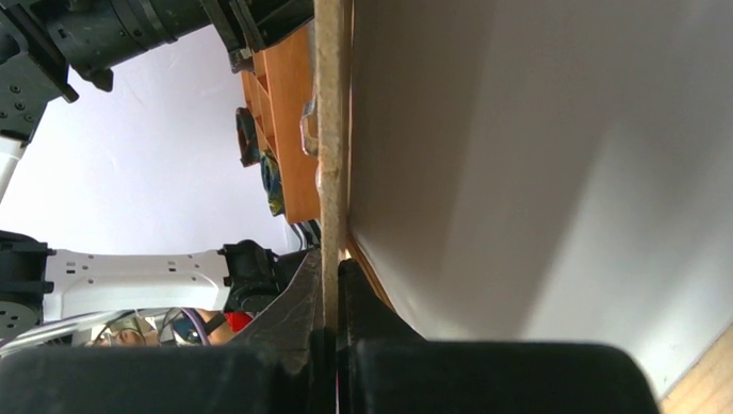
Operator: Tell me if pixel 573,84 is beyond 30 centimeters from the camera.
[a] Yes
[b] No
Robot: [b] No
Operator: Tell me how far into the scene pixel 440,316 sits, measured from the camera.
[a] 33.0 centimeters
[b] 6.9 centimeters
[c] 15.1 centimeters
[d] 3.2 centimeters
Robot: [a] 33.0 centimeters
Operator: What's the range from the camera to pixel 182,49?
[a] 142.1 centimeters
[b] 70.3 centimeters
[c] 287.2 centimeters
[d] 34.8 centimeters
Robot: [b] 70.3 centimeters
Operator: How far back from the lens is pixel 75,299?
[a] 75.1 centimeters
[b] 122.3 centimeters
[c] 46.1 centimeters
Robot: [c] 46.1 centimeters
